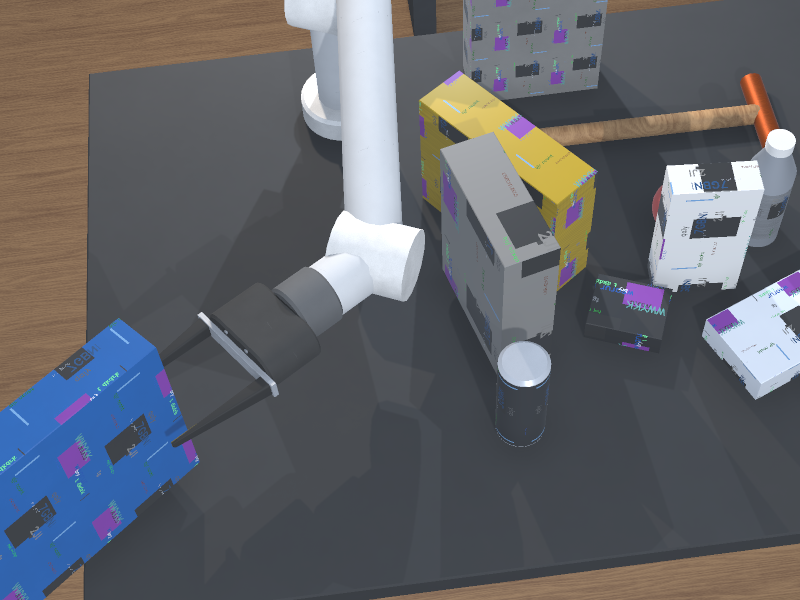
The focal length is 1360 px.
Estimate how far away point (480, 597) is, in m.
2.252
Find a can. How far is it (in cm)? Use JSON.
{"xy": [522, 393], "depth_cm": 134.0}
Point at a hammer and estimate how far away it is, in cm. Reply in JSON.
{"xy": [679, 122], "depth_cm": 165.0}
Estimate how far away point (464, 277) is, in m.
1.479
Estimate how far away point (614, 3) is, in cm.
301.2
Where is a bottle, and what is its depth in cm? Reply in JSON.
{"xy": [775, 185], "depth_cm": 147.7}
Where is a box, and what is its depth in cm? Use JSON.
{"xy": [704, 225], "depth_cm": 143.6}
